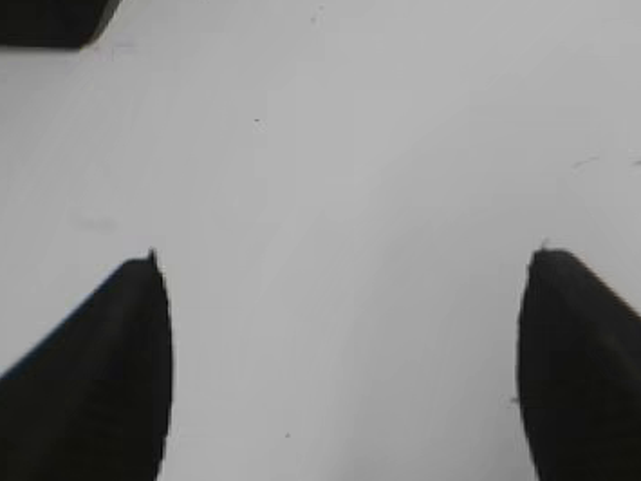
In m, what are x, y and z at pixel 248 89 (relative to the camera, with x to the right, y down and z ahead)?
(-0.035, -0.073, 0.428)

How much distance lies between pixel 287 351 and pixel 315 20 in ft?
0.565

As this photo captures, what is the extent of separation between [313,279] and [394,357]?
4.8cm

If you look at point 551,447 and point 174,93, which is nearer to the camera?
point 551,447

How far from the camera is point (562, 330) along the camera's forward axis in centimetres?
10.2

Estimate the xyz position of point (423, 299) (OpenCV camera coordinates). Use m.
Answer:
(0.043, 0.025, 0.377)

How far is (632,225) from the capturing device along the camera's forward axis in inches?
14.97

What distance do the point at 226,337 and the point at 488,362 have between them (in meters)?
0.108

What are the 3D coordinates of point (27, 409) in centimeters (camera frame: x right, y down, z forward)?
(-2.7, 1.5, 8.5)

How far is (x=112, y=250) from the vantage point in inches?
15.65

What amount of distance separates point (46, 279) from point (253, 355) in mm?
99

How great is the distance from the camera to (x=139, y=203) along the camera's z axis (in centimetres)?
40.6

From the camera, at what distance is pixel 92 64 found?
441mm

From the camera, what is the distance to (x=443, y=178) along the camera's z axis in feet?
1.308

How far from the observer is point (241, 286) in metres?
0.385

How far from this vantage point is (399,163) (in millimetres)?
404

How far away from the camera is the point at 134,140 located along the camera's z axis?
0.421 meters

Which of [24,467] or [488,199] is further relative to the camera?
[488,199]

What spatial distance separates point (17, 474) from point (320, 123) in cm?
35.1

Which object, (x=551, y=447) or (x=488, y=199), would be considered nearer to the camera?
(x=551, y=447)

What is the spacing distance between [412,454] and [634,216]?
14.0 cm

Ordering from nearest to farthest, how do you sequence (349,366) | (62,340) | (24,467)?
(24,467) → (62,340) → (349,366)

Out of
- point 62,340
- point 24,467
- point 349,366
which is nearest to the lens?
point 24,467
